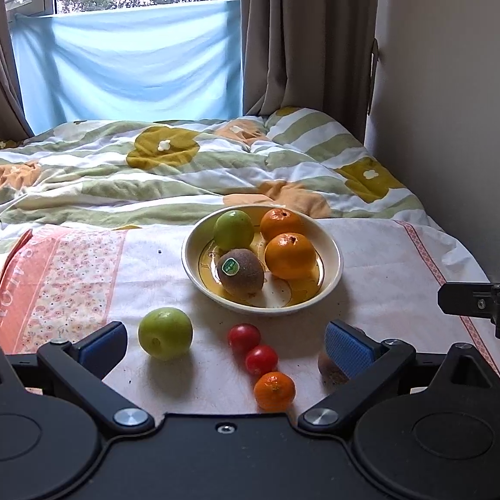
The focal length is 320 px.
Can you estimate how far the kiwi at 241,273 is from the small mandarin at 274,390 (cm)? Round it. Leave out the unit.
13

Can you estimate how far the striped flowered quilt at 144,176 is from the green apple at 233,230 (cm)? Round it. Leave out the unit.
62

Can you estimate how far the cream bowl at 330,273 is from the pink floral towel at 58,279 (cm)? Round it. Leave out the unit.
36

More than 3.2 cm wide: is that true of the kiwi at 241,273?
yes

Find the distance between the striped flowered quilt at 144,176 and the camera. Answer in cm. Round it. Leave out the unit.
94

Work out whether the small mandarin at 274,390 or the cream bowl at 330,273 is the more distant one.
cream bowl

